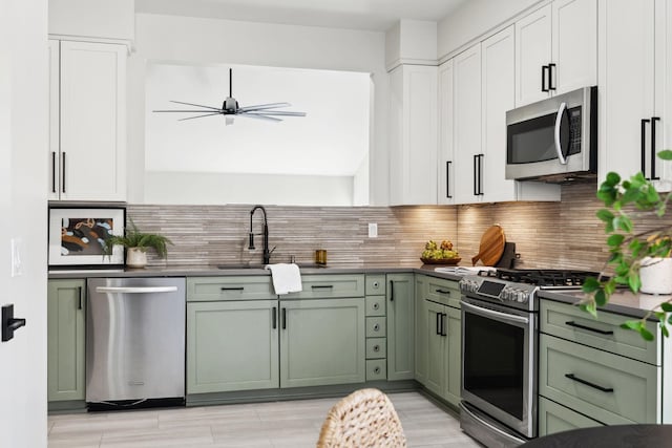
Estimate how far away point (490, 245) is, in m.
4.59
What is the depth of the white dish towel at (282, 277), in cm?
439.1
